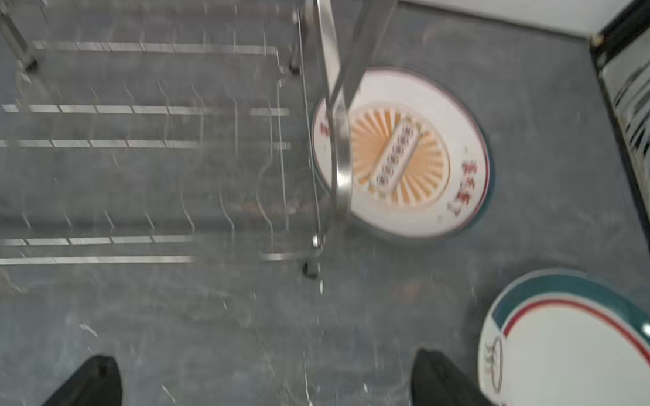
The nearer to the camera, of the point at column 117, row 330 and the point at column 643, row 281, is the point at column 117, row 330.
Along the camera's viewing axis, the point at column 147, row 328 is 33 cm out.
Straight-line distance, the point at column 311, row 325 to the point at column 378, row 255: 9 cm.
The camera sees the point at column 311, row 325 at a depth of 37 cm.
